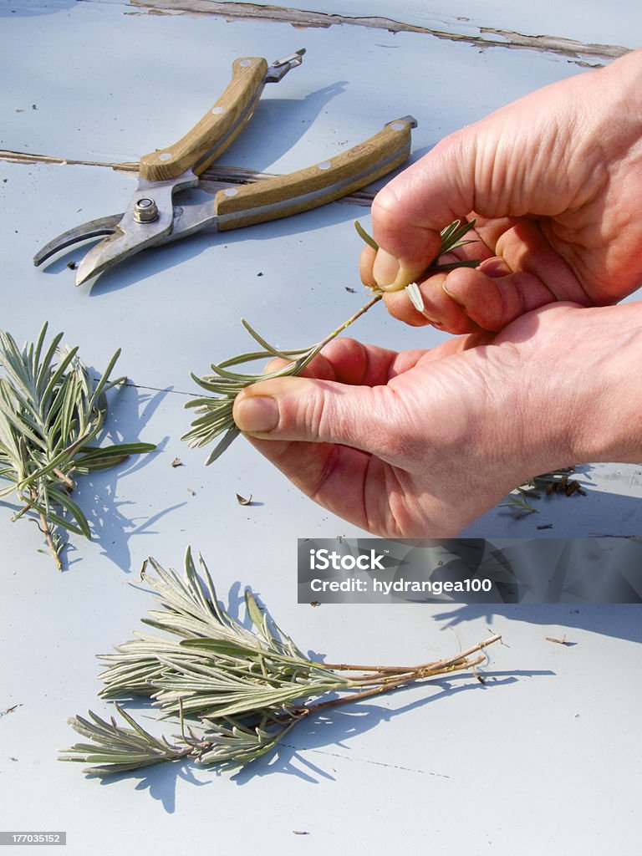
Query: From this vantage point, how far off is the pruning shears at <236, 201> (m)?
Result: 0.615 m.
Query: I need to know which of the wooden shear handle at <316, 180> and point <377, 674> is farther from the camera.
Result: The wooden shear handle at <316, 180>.
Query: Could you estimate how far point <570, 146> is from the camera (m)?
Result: 0.472 m.
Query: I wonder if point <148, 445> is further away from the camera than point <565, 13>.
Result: No.
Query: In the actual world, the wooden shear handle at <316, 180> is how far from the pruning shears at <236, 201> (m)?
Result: 0.040 m.
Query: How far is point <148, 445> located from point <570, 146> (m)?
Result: 0.199 m.
